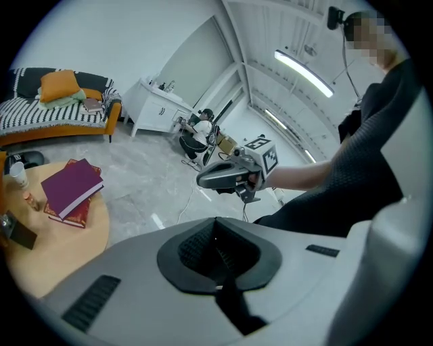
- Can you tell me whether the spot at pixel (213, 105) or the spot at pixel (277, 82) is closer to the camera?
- The spot at pixel (277, 82).
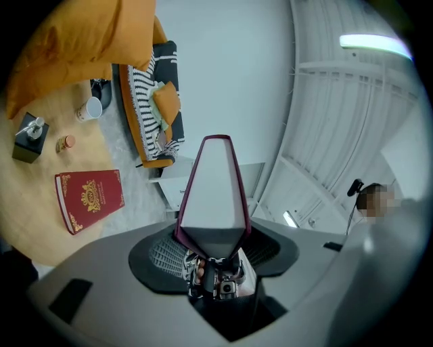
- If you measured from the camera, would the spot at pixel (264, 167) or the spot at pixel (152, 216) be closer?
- The spot at pixel (152, 216).
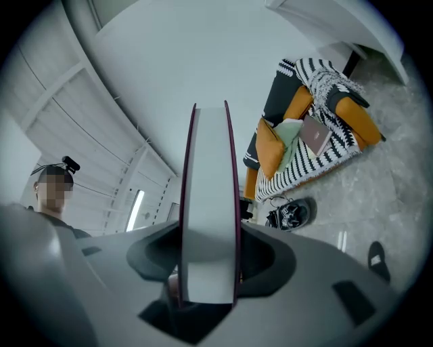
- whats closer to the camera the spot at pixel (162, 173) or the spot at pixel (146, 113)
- The spot at pixel (146, 113).
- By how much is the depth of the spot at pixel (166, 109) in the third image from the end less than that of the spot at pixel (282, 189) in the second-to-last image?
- 3.1 feet.
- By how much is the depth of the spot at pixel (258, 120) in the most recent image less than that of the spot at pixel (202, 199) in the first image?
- 1.3 feet.
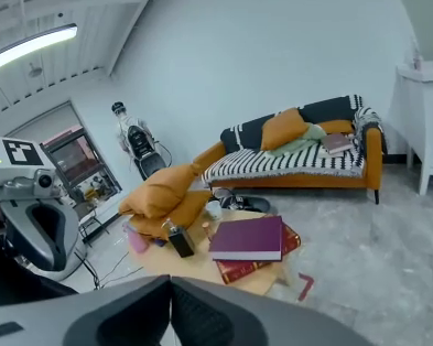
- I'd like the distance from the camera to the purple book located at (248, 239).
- 1.7 feet.
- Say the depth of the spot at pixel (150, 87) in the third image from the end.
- 2.7 feet.
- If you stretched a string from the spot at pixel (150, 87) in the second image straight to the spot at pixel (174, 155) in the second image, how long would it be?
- 2.8 feet.
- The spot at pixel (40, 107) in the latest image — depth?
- 6.3 feet.
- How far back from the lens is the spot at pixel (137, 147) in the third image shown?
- 6.5 feet.
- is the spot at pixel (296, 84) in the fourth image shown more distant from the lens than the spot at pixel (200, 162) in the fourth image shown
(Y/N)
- N.
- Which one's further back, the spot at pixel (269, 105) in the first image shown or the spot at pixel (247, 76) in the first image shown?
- The spot at pixel (269, 105) in the first image shown.
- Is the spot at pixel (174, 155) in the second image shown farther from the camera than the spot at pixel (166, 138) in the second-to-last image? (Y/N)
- N.
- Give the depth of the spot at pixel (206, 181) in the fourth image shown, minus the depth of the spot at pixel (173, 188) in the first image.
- 2.3 feet.
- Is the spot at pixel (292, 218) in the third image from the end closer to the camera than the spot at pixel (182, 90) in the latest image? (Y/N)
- Y.
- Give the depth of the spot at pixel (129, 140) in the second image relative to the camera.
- 3.4 feet.
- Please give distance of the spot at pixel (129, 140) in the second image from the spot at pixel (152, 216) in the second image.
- 4.0 feet.
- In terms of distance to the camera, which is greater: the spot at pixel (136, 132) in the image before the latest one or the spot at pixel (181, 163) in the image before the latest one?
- The spot at pixel (181, 163) in the image before the latest one.
